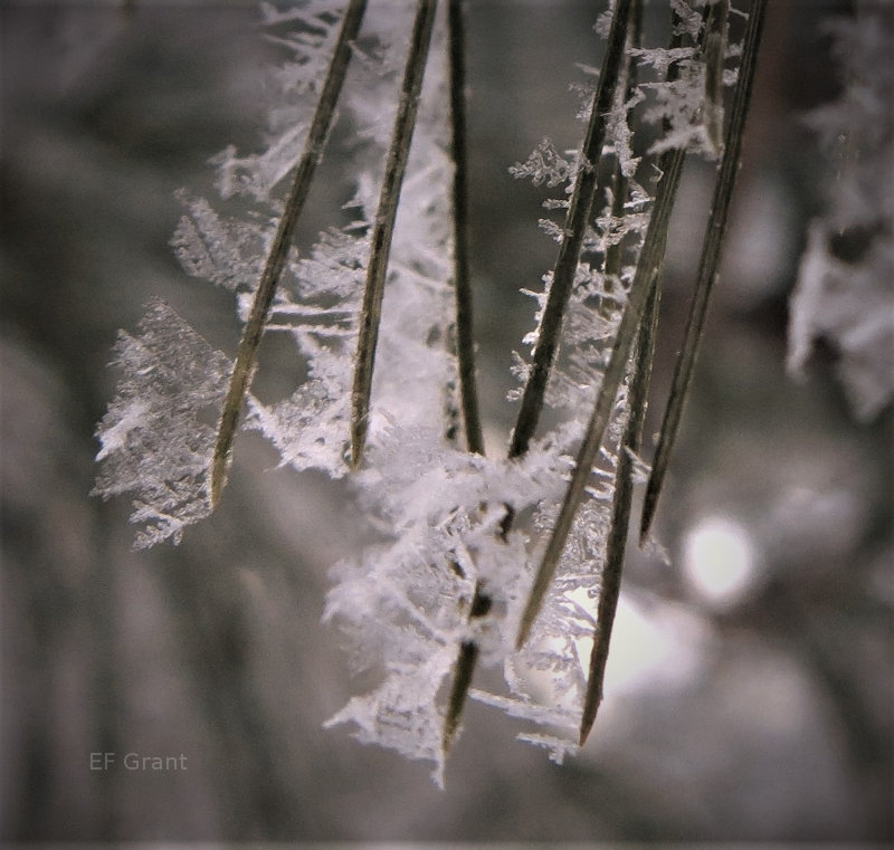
How far away does the ice crystal near [161, 423] sit from the point where this was shot? Answer in a sentence.
Answer: It's roughly 47 millimeters from the lens.
what depth is the pine needle near [610, 383] at
Tell me briefly.
Answer: Roughly 42 millimeters.
If I'm looking through this camera, how far away is the spot at [338, 284]? Tell me briefly.
Answer: Around 50 millimeters.
How far is the spot at [382, 458] from where the picture was taken? Answer in a sentence.
Answer: It's roughly 50 millimeters from the lens.
Let me know the depth of the spot at [458, 150]. Answer in a sentence.
Answer: It's about 44 millimeters away.
How far does the camera sit from the spot at [829, 292]? Answer in a sentence.
Answer: The camera is 39 millimeters from the spot at [829, 292].
